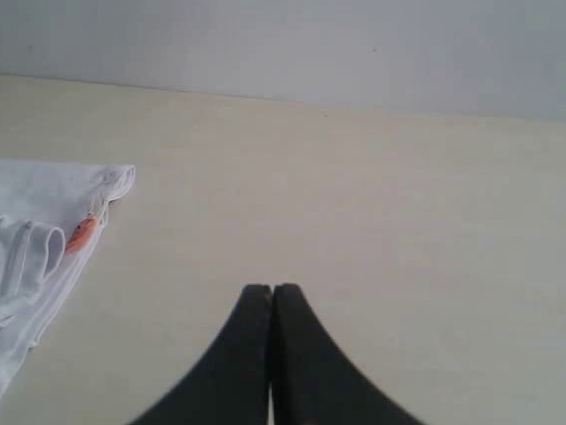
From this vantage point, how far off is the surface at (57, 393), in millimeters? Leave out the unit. 288
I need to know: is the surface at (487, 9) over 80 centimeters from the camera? no
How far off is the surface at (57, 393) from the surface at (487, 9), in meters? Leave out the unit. 0.571
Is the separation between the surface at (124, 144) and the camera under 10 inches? no
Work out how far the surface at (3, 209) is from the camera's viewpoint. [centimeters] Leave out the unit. 40.5
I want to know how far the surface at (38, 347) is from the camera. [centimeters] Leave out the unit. 31.0
